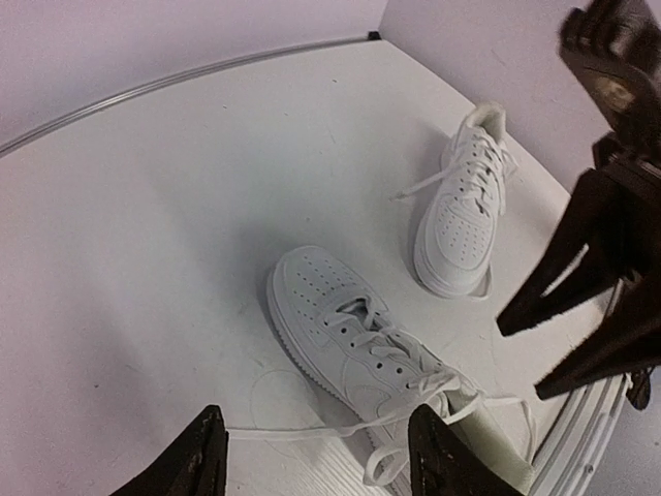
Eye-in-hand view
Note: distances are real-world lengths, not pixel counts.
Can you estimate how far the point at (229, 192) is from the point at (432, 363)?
28.6 centimeters
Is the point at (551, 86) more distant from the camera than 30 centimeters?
yes
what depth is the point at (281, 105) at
50.2 centimeters
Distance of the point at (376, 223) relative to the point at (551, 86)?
47.2 centimeters
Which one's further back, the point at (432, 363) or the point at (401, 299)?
the point at (401, 299)
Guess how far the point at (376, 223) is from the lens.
41.2 centimeters
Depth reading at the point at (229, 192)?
39.4 centimeters
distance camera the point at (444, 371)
21.4 centimeters
